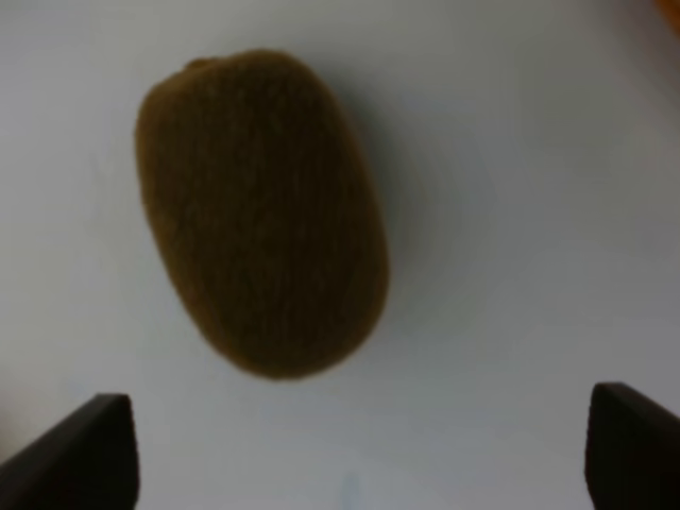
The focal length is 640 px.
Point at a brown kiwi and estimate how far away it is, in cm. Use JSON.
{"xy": [262, 213], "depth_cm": 13.8}
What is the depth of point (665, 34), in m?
0.18
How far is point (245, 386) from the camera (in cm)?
19.2
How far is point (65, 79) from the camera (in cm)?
17.2
